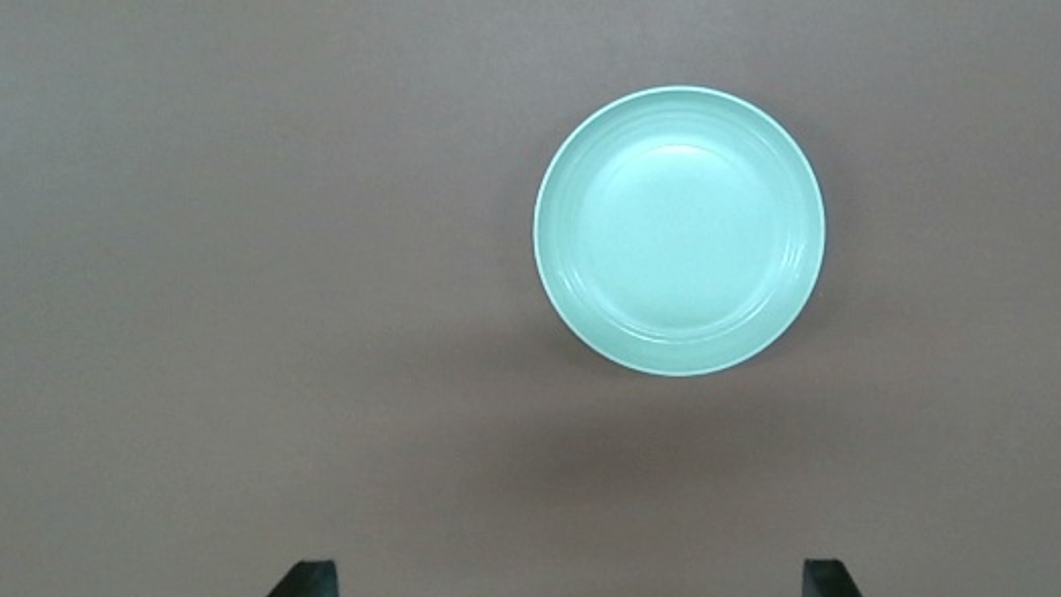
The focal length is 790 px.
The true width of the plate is 19.6 centimetres.
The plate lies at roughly 55.1 centimetres from the camera.
